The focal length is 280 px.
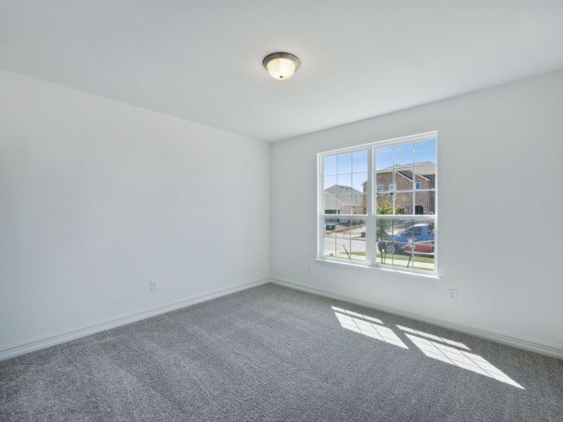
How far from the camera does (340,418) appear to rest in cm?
176

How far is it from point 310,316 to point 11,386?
8.91ft

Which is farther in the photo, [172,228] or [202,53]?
[172,228]

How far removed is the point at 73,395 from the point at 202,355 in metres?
0.92

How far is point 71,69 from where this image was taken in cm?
257

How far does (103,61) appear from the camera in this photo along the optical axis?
2424 millimetres

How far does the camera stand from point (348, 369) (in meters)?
2.30

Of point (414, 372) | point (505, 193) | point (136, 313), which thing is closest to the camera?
point (414, 372)

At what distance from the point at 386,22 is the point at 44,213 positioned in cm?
341

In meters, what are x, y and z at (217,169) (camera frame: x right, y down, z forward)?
(-0.96, -0.63, 4.29)

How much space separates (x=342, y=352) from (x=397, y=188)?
2120mm

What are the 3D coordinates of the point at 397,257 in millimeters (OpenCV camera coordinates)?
(1525, 599, 3542)

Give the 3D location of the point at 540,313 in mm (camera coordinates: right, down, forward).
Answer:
(2410, 949, 2460)

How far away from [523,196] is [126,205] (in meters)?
4.22

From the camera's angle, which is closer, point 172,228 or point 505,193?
point 505,193

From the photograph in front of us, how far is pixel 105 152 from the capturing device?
3.20 metres

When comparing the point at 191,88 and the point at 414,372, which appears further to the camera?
the point at 191,88

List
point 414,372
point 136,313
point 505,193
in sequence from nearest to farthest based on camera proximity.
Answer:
point 414,372 → point 505,193 → point 136,313

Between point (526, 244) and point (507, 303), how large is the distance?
2.01ft

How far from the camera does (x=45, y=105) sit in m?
2.82

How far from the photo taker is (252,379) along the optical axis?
2.20 m

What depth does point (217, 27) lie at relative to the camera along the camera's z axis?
1940 mm

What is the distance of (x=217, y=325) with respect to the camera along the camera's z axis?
10.6 ft
